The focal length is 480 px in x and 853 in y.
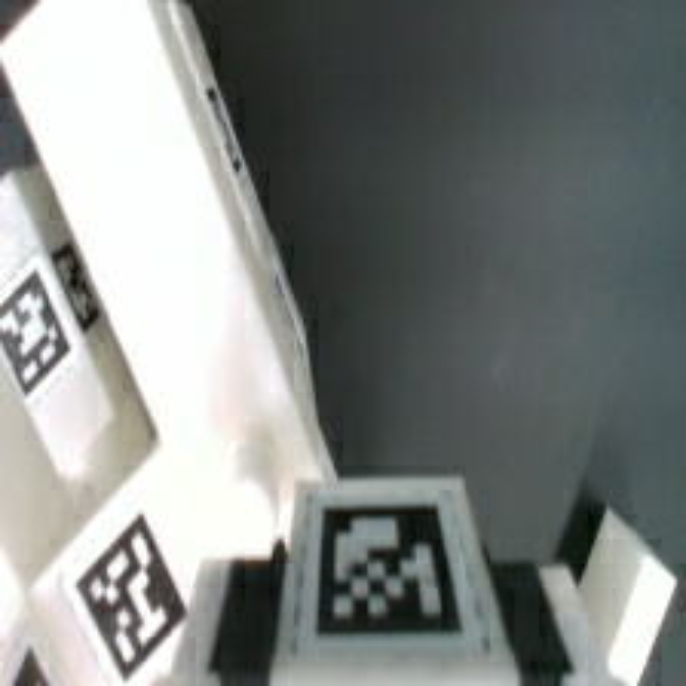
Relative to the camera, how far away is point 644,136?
0.778 feet

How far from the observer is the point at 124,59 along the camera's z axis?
0.345 ft

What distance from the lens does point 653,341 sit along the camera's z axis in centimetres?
25.4

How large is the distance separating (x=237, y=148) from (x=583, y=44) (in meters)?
0.16

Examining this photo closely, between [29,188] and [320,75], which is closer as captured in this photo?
[29,188]

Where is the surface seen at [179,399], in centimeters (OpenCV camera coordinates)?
(-4.1, 0.8, 11.7)

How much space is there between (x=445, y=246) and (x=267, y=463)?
0.443 feet

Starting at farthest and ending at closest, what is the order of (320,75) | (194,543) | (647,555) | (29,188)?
(647,555) > (320,75) > (29,188) > (194,543)

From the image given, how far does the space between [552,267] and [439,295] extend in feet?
0.19

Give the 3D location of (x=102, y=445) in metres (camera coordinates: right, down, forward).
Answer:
(-0.094, 0.023, 0.185)

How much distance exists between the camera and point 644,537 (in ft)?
0.89

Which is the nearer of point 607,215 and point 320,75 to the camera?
point 320,75

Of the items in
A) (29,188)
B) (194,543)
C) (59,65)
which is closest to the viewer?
(59,65)

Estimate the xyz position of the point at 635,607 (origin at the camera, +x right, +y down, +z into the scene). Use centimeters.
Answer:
(14.3, 7.6, 24.1)

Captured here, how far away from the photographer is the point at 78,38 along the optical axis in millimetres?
103

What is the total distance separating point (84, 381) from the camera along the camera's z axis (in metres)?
0.18

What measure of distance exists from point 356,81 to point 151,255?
0.408 feet

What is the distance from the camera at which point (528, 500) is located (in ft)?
0.84

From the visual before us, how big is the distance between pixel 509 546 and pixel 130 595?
19.6cm

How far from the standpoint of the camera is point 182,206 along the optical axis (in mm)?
111

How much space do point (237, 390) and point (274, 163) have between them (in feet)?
0.35

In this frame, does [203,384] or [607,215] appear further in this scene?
[607,215]

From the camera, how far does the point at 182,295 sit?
11.4 cm
